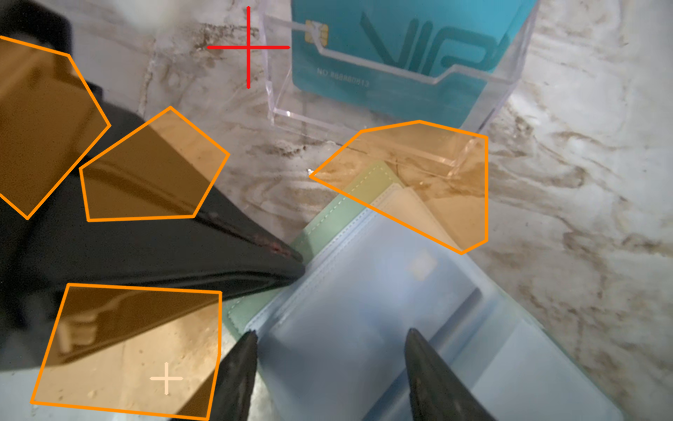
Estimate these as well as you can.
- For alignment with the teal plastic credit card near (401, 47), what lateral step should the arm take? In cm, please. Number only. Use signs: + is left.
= -3.2
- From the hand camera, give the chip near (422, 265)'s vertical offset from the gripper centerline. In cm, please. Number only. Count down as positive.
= -1.9
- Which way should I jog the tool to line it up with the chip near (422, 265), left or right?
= right
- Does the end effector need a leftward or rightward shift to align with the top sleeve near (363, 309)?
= right
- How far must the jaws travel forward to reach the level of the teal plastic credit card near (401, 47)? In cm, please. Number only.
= 5.8
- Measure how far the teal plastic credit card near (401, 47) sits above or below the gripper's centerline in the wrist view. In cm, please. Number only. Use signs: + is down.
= -9.9
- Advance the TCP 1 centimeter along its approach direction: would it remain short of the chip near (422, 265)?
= Yes
